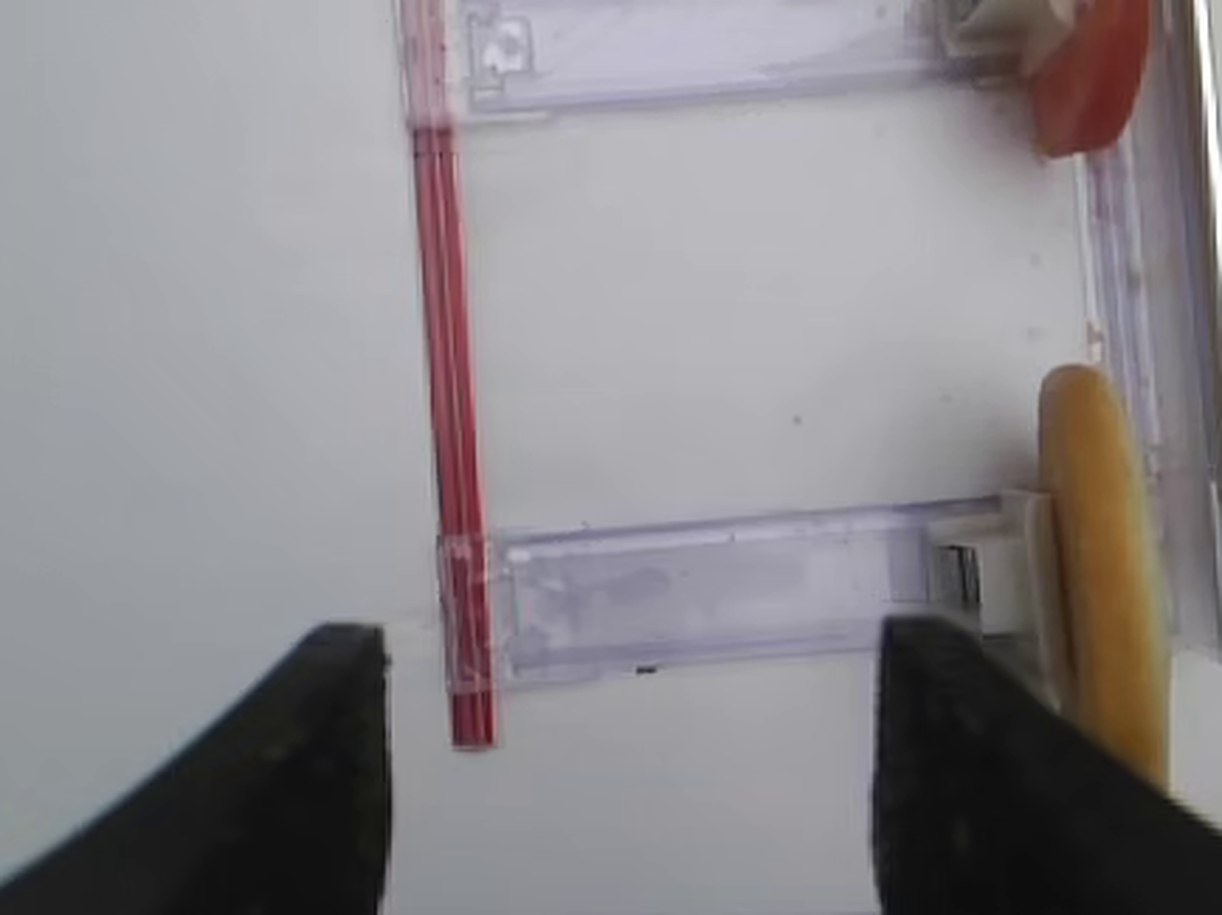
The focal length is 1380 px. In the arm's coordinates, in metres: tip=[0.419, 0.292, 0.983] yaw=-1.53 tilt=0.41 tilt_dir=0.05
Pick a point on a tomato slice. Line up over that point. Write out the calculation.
Tomato slice: pixel (1088, 85)
Going straight down, the gripper lands at: (623, 549)
Error right in the picture: about 0.098 m
Error up in the picture: about 0.101 m
Picture right, in the arm's axes = (cos(yaw), sin(yaw)) = (cos(-1.53), sin(-1.53)) = (0.041, -0.999)
Picture up, in the arm's axes = (-sin(yaw), cos(yaw)) = (0.999, 0.041)
Move = error right * picture right + error up * picture up = 0.098 * (0.041, -0.999) + 0.101 * (0.999, 0.041) = (0.105, -0.094) m
Target = tip + move = (0.419, 0.292) + (0.105, -0.094) = (0.524, 0.198) m
Length of the move = sqrt(0.105^2 + (-0.094)^2) = 0.141 m
Lined up before moving (within 0.02 m)? 0.141 >= 0.02, so no
